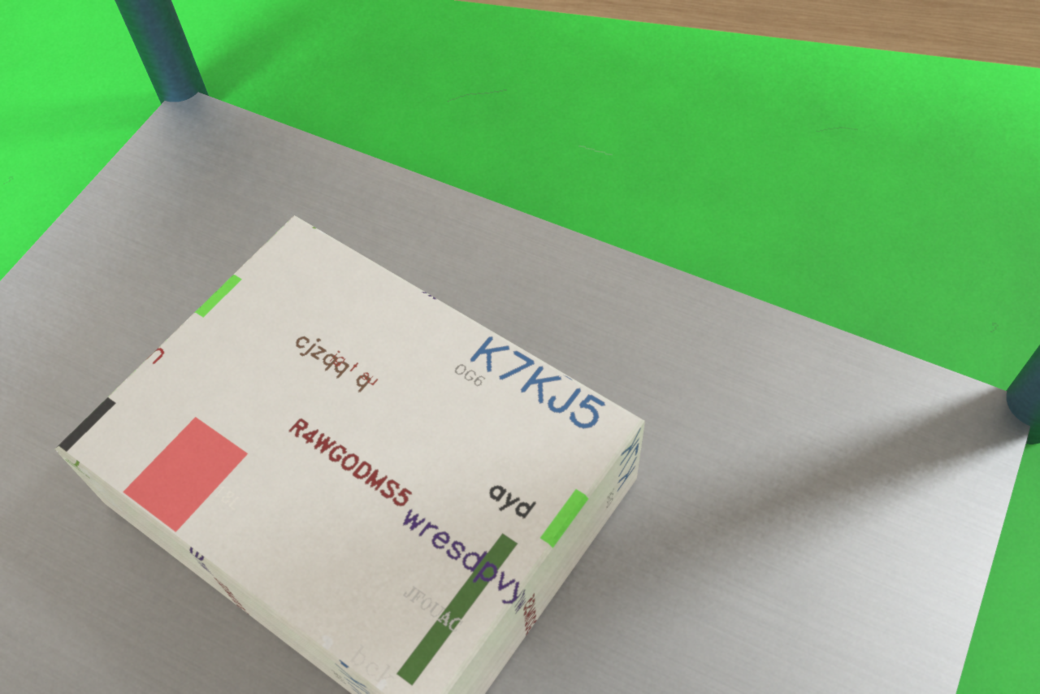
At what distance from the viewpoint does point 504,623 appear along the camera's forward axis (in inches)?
6.99

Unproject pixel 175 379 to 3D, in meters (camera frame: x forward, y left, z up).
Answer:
(0.199, 0.066, -0.006)

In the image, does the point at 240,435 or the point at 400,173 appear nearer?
the point at 240,435

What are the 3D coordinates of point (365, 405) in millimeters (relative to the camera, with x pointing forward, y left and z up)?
(195, 29, -11)

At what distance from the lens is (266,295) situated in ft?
0.686

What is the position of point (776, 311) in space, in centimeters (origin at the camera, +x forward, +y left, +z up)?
(23.5, -5.7, 0.8)

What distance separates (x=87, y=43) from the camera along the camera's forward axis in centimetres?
29.9

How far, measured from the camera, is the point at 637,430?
0.191 m

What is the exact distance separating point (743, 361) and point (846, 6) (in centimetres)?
116.0

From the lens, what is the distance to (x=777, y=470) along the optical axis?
0.215 meters

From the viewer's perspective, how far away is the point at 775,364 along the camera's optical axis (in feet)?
0.747

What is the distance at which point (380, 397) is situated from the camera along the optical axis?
7.71 inches

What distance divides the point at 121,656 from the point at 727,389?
0.434ft

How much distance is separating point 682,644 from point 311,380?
85 millimetres

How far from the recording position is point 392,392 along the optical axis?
19.6cm

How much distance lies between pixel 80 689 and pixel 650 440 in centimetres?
12.0

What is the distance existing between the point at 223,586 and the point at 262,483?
0.81 inches

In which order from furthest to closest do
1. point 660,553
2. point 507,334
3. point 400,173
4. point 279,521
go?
point 400,173
point 507,334
point 660,553
point 279,521

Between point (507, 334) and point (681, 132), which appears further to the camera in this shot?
point (681, 132)

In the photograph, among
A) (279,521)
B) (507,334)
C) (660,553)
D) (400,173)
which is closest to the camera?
(279,521)

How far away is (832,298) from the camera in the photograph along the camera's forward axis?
0.245 m

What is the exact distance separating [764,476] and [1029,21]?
1229mm
